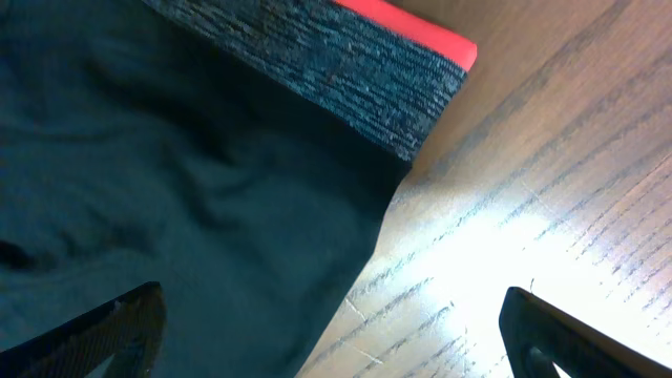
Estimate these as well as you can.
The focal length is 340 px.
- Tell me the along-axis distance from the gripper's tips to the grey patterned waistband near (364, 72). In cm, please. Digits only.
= 7.1
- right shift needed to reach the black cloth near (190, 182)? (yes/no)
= No
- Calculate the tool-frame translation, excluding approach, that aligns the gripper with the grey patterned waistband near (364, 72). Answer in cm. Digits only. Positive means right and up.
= (1.2, 5.6)
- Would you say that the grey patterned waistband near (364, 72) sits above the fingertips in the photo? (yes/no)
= Yes
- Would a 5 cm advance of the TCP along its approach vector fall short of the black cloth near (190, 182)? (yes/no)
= Yes
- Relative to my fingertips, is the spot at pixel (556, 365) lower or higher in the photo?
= Lower
